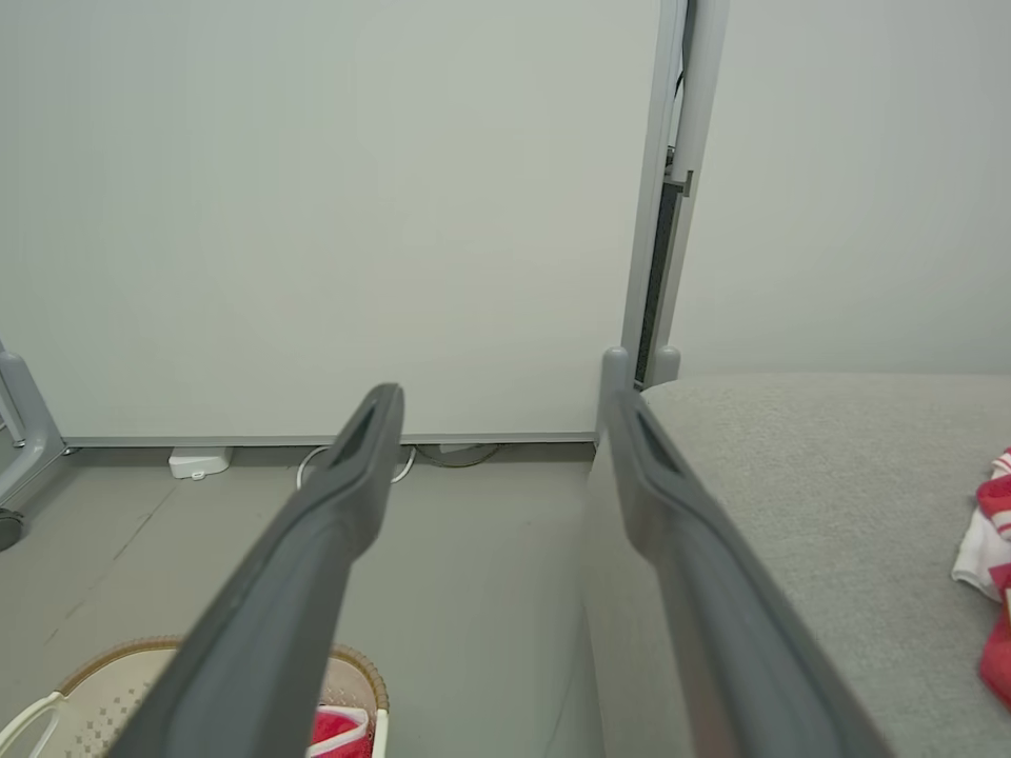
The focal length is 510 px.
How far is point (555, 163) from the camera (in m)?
0.656
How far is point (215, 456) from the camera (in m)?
0.885
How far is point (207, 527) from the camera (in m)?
0.779
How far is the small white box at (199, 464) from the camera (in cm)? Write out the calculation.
Actual size ≈ 9.7 cm
Opposite edges: (169, 464), (229, 464)
Apparent size = 229 - 169 = 60 px
Distance = focal length * actual size / apparent size = 510 * 9.7 / 60 = 82.5 cm
